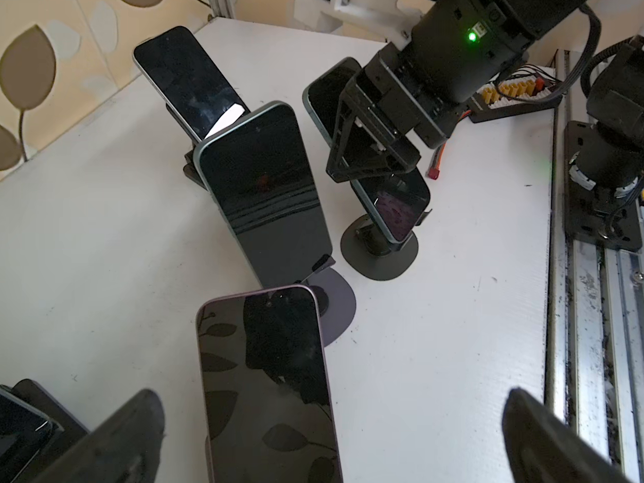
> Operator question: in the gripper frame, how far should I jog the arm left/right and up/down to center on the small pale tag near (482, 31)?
You'd move 8 cm right and 8 cm up.
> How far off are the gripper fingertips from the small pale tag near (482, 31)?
About 19 cm straight-line.
